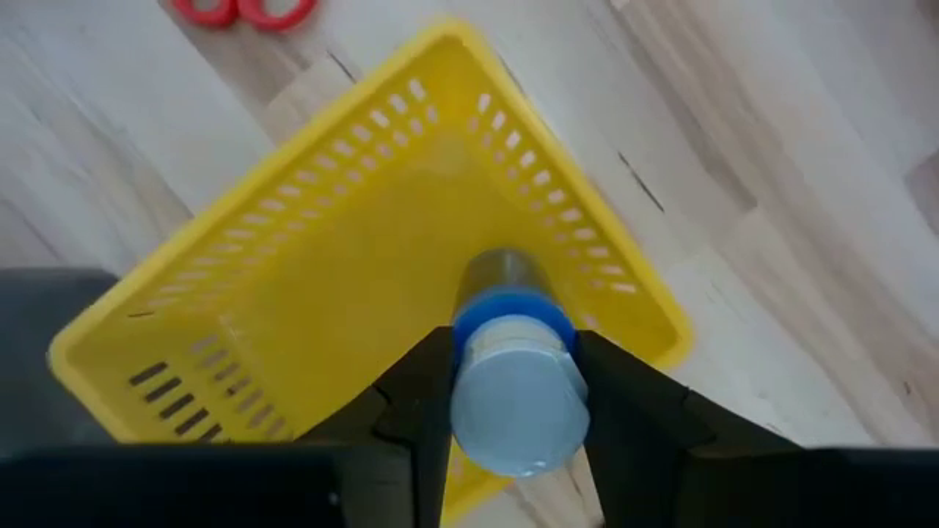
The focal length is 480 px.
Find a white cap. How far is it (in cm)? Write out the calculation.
Position in the image: (520, 417)
Edge pixels: (520, 316), (520, 475)
Apparent span = 475 - 316 = 159 px
Physical span ~ 3.1 cm
Depth = focal length * physical span / apparent span = 480 * 3.1 / 159 = 9.4 cm
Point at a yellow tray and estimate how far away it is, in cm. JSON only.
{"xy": [261, 317], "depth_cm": 18.9}
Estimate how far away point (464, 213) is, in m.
0.18
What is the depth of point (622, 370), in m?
0.08
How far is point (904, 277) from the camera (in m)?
0.18
